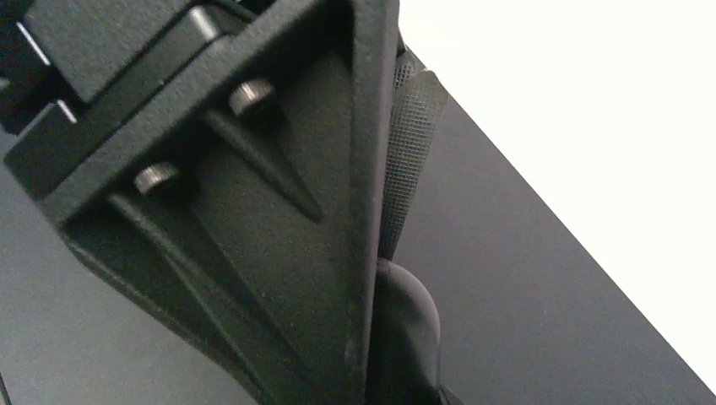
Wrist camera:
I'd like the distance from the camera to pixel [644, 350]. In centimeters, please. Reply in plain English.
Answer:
Pixel [644, 350] sits 55.3cm from the camera.
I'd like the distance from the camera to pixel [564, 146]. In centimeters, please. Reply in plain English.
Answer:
Pixel [564, 146] sits 61.8cm from the camera.
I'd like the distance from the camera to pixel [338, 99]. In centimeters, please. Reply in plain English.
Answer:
Pixel [338, 99] sits 6.0cm from the camera.
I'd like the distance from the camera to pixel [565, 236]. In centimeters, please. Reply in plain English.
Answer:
Pixel [565, 236] sits 62.5cm from the camera.
